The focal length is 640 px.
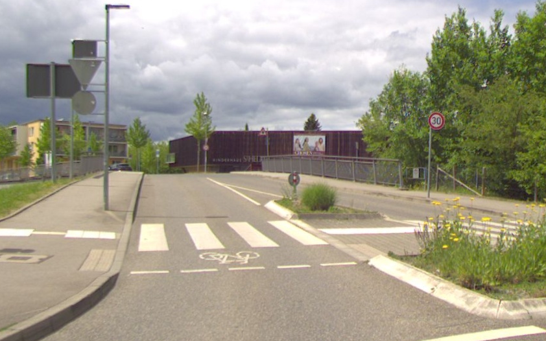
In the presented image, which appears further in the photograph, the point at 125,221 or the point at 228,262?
the point at 125,221

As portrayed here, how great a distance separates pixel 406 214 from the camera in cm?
1770

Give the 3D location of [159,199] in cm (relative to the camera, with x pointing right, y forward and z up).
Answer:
(-358, 2100, -91)

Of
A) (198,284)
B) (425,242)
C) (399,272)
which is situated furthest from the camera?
(425,242)

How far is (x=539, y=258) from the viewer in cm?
820

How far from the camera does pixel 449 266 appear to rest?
26.7ft

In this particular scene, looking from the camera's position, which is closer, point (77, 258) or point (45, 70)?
point (77, 258)

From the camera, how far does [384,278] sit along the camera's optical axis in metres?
8.50

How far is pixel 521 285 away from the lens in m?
7.45

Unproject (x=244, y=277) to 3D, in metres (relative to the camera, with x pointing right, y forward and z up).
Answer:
(-0.37, 8.77, -1.39)

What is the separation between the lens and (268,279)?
28.0ft

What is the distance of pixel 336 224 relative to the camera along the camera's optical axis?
14.8 m

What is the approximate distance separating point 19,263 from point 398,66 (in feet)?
90.2

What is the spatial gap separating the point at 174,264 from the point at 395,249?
4017mm

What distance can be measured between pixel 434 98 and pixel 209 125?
40.2 metres

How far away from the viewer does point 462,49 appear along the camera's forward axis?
3226 cm

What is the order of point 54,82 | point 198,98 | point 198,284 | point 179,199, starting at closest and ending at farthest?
1. point 198,284
2. point 179,199
3. point 54,82
4. point 198,98

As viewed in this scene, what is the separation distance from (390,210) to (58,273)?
39.1 feet

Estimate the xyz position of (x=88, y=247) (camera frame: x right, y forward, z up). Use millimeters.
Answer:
(-3059, 11078, -1249)

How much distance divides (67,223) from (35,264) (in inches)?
180

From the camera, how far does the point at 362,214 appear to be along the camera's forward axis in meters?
16.5

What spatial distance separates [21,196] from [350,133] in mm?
61142

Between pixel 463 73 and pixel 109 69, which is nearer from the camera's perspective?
pixel 109 69
